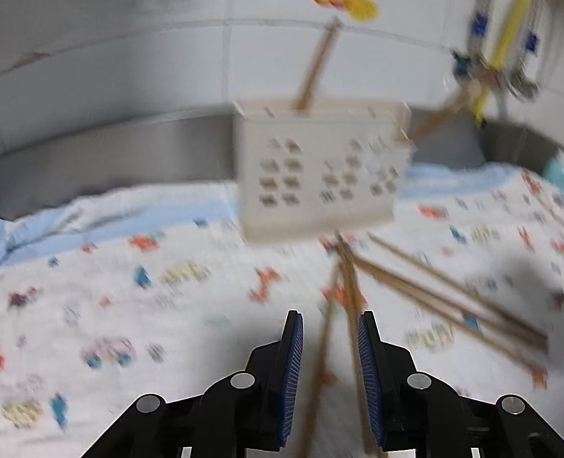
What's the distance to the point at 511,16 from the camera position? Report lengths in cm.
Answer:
roughly 33.6 centimeters
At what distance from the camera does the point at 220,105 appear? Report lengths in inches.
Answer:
roughly 14.9 inches
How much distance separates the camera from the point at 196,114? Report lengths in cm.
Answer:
roughly 35.0 centimeters
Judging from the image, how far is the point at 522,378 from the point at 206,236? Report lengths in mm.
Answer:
roughly 355 millimeters
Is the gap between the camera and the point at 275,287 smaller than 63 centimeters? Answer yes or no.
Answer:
yes
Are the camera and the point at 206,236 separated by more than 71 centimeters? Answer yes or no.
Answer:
no
